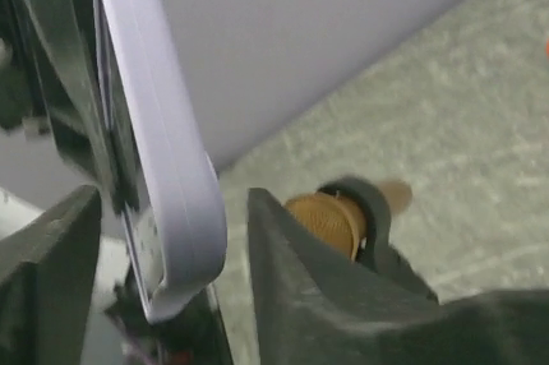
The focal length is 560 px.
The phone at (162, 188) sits 5.1 centimeters from the gripper's fingertips.
